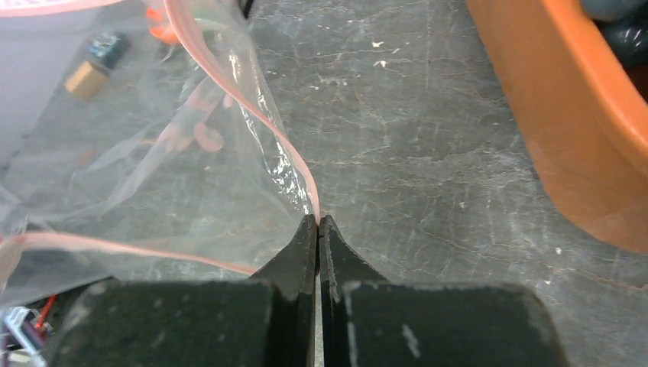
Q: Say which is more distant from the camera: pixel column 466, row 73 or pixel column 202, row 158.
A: pixel column 202, row 158
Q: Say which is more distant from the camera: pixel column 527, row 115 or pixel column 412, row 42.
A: pixel column 412, row 42
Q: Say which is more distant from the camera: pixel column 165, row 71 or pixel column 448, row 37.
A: pixel column 165, row 71
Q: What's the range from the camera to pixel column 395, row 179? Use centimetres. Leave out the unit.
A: 29.4
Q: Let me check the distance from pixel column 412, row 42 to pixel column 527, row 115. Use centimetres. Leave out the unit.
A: 15.4
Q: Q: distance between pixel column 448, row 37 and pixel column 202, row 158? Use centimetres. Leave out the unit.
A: 28.3
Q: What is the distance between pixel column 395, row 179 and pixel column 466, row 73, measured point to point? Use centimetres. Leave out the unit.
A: 11.6
